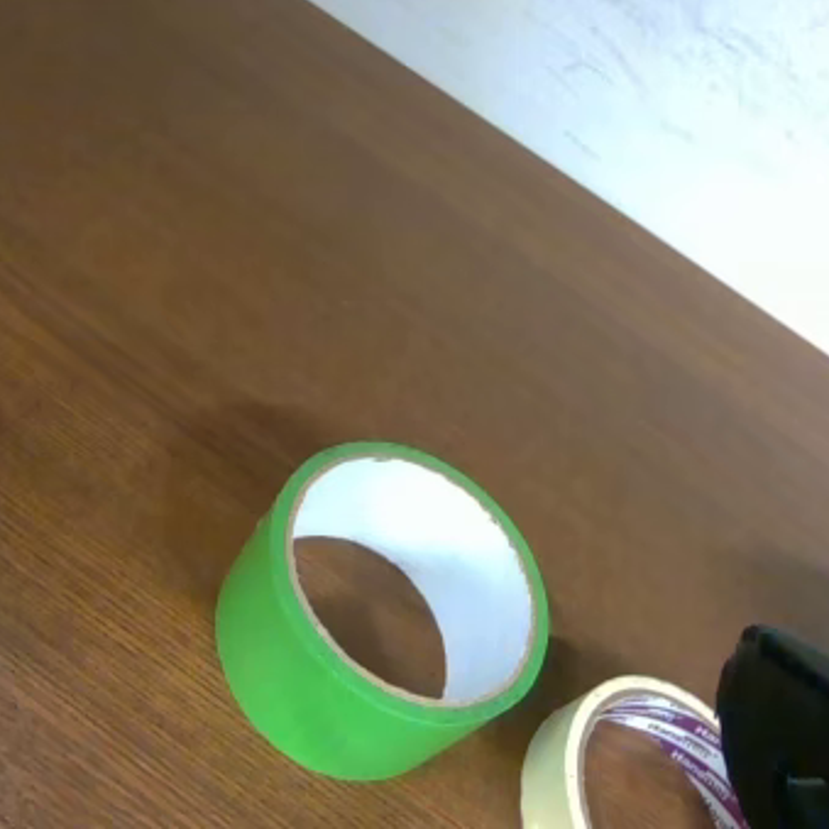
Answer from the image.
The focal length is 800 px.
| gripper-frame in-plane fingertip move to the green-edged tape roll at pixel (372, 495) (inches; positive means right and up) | [0.3, -2.9] |
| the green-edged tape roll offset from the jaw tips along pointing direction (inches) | 5.9 |
